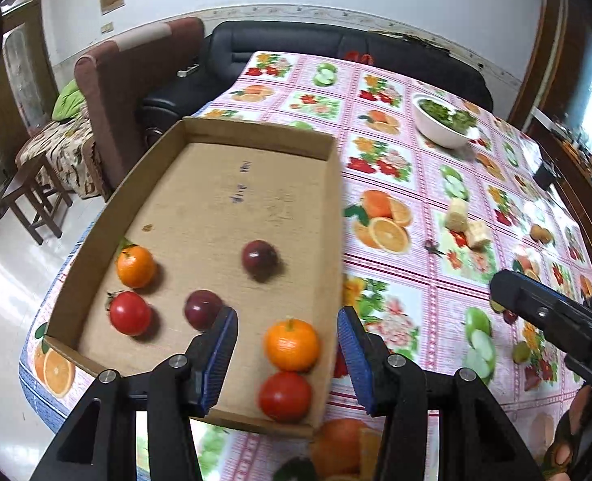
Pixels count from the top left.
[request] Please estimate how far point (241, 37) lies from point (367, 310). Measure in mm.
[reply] 1634 mm.
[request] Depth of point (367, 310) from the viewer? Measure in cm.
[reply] 19.6 cm.
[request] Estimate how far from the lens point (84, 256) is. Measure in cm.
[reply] 15.7 cm.
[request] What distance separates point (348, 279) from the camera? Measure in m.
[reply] 0.213 m.
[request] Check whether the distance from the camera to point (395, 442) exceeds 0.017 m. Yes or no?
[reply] Yes.
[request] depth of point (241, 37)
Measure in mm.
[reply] 1125 mm.
